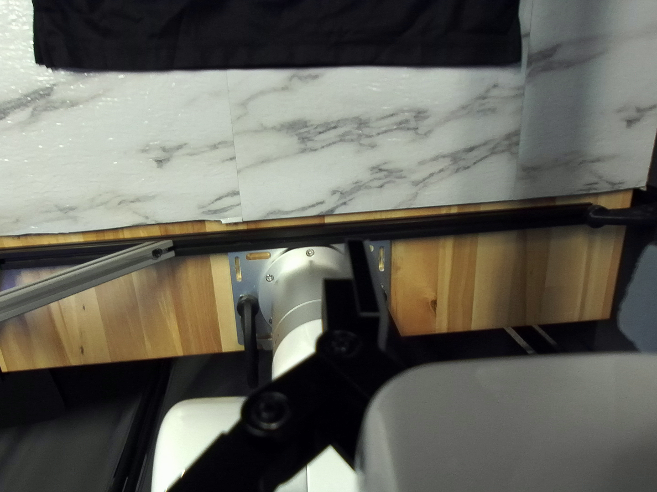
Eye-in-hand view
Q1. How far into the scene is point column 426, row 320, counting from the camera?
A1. 606 millimetres

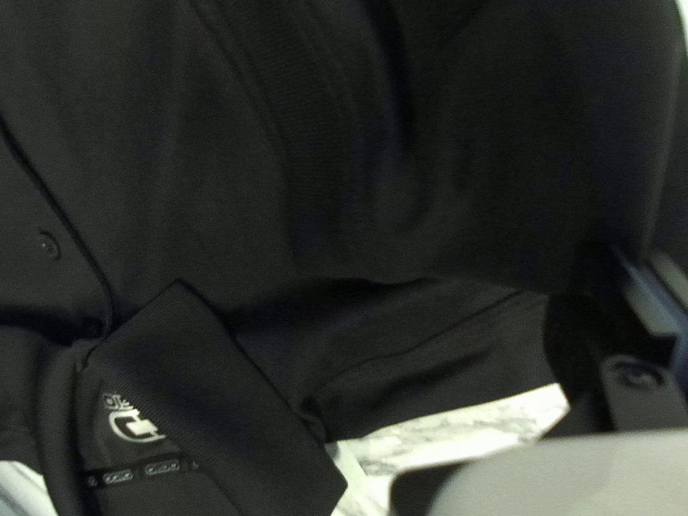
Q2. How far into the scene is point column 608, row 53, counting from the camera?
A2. 159 millimetres

